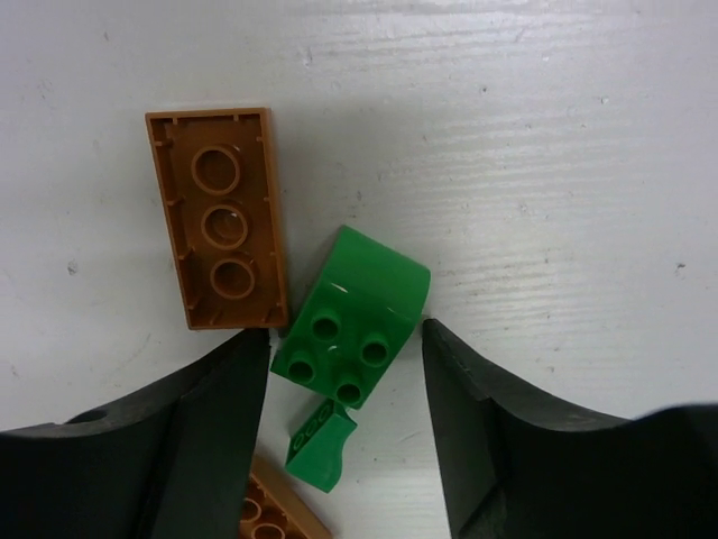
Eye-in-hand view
Input: Determine the length of the green lego at column 360, row 313. No need to be exact.
Output: 2 inches
Input: What is the true 3D distance from the green lego at column 360, row 313 to the brown-orange lego at column 215, row 165? No need to be exact.
Output: 2 inches
Input: Am I right that the green lego at column 360, row 313 is wider than 2.8 inches?
Output: no
Input: Guess how far the green lego at column 360, row 313 is from the lens. No need to be exact.
Output: 5 inches
